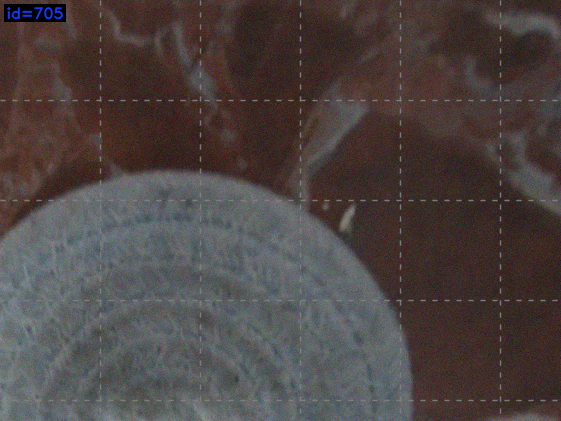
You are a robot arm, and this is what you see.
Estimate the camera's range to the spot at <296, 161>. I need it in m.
~0.118 m
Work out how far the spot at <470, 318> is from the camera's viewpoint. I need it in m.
~0.132 m
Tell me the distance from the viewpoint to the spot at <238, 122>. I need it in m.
~0.113 m
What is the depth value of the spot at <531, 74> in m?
~0.129 m
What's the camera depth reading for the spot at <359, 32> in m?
~0.119 m
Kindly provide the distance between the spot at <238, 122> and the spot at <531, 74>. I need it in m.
~0.060 m
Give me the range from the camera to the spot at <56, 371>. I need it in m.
~0.100 m
